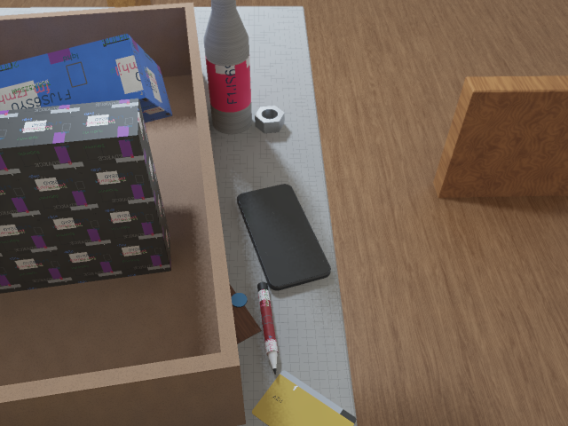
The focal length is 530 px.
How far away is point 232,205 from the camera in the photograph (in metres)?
0.69

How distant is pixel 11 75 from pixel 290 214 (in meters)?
0.34

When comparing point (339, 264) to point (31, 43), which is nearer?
point (31, 43)

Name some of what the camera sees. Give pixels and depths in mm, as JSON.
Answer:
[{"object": "card", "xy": [298, 406], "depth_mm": 509}, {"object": "nut", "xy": [269, 119], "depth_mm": 775}]

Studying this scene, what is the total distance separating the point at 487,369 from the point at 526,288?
322 millimetres

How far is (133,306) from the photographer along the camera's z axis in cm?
57.9

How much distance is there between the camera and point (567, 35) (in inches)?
103.62

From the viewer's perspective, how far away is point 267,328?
55.3 cm

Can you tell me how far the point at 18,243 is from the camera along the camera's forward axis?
21.09 inches

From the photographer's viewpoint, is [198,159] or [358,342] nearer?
[198,159]

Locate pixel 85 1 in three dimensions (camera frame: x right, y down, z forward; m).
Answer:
(-1.049, -1.120, 2.802)

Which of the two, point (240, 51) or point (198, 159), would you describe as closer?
point (240, 51)

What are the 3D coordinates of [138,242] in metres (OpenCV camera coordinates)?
(-0.155, 0.032, 0.566)

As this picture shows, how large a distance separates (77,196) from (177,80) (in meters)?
0.42

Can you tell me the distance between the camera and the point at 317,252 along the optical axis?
62.6cm

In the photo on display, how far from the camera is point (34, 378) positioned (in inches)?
20.54

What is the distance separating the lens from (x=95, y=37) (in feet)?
2.64

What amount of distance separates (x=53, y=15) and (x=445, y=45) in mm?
2160
